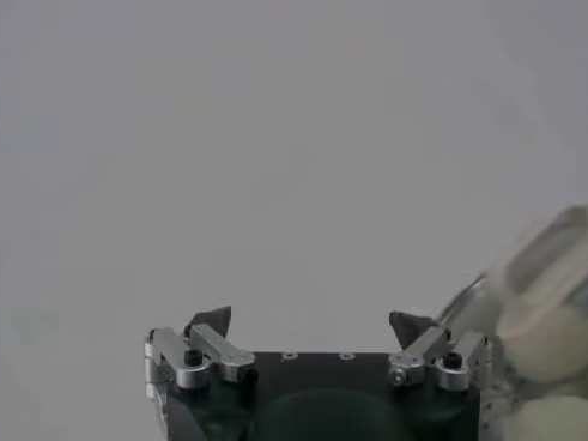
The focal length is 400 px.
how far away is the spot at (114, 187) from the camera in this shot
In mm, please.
Around 509 millimetres.
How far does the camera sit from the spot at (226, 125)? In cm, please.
About 54.5 centimetres from the camera.
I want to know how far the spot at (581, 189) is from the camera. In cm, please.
The spot at (581, 189) sits about 60.7 centimetres away.
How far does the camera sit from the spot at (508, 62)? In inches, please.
It's about 23.8 inches away.
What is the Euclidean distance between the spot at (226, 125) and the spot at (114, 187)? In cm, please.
17.0 centimetres
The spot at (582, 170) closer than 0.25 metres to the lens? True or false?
false
